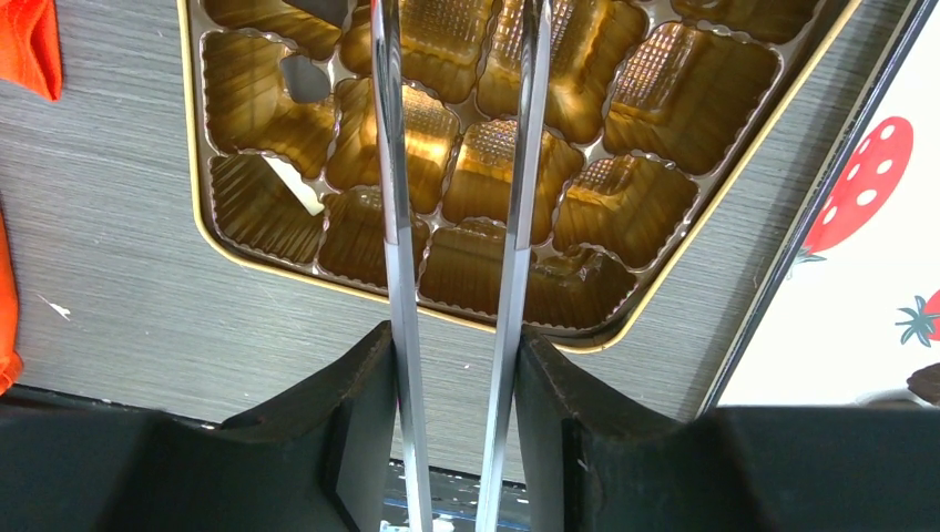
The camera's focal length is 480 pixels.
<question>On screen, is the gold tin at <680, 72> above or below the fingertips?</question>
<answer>Above.</answer>
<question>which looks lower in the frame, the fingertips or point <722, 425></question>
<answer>Point <722, 425>.</answer>
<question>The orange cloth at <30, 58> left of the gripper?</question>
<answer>Yep.</answer>
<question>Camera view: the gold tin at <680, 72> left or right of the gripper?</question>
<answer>Right.</answer>
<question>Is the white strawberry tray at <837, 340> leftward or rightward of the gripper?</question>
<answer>Right.</answer>
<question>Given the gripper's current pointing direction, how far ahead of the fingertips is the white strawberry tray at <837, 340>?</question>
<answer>0.059 metres.</answer>
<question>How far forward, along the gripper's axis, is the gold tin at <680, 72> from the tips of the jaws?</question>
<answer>0.091 metres.</answer>
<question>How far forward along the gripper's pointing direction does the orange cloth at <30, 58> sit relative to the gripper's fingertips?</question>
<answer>0.118 metres.</answer>
